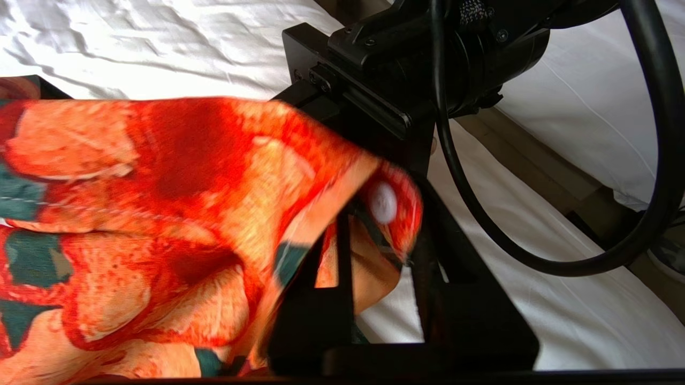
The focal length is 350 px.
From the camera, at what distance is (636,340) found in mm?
322

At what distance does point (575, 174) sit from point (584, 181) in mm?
28

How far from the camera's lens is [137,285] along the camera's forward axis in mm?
112

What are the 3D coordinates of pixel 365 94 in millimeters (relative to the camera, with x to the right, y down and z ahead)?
(11, -47, 156)

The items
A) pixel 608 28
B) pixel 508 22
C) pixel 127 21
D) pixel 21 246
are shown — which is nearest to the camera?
pixel 21 246

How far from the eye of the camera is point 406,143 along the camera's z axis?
0.502 ft

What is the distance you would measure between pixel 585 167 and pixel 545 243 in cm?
62.5

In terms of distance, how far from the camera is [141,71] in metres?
0.414

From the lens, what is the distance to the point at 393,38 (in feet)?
0.529

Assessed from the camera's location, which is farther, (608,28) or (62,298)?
(608,28)

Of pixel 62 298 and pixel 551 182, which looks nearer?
pixel 62 298

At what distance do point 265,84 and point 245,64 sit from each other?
44 mm

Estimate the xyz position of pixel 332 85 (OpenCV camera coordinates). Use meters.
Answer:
(-0.005, -0.054, 0.165)

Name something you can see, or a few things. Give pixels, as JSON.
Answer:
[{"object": "white button", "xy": [383, 202]}]

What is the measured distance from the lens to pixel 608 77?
0.692m

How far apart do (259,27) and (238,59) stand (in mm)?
78

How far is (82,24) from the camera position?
45.3cm

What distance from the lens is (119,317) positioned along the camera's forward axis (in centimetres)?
11.4
